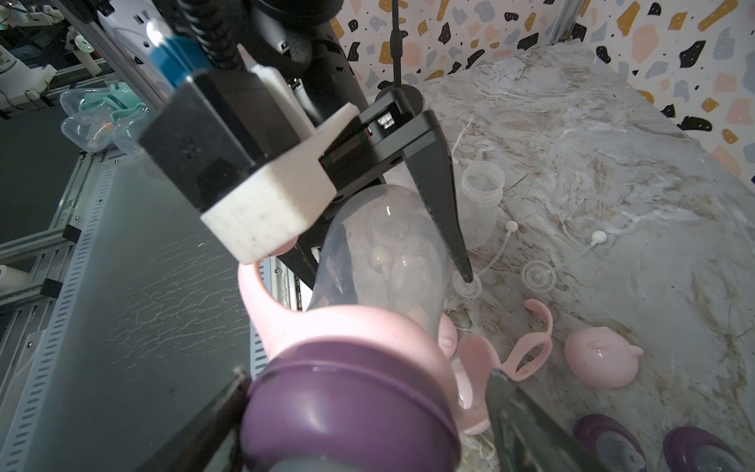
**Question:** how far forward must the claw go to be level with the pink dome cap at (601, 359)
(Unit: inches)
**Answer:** Around 6.3 inches

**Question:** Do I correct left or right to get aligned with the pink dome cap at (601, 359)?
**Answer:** Right

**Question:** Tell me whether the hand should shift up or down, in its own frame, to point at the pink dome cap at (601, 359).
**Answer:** Down

